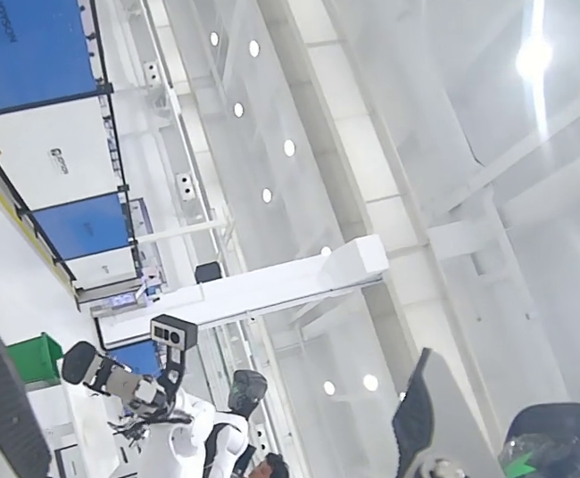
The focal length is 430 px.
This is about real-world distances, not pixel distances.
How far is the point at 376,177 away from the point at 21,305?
14.577 feet

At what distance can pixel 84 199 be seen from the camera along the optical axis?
13.530ft

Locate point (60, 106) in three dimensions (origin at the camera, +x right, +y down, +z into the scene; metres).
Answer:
(-1.627, -0.968, 3.018)

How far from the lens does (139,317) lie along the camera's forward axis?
21.521ft

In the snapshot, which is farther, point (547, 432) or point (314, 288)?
point (314, 288)

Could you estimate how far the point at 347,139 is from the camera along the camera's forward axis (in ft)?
19.56

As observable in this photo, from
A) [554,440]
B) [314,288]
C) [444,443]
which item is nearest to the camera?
[444,443]

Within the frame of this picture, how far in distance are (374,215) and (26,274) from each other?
13.521ft

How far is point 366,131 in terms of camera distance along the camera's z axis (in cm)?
607.0

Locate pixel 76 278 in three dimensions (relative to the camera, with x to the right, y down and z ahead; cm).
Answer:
(-301.1, 50.5, 569.9)

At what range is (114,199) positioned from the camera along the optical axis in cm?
429.9

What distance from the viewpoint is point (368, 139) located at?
19.844 ft

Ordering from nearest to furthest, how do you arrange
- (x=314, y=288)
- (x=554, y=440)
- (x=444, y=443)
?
(x=444, y=443) < (x=554, y=440) < (x=314, y=288)

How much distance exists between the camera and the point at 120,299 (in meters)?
6.37

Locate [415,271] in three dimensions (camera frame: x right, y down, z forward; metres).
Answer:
(1.559, 0.438, 5.773)

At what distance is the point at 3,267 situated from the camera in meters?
3.01

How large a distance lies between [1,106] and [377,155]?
4.41 metres

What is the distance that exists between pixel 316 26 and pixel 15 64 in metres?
4.51

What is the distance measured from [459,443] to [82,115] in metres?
3.58

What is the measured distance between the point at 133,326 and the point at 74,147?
12.540 feet

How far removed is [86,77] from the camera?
288.2cm

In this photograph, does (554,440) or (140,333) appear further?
(140,333)

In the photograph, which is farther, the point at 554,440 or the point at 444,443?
the point at 554,440
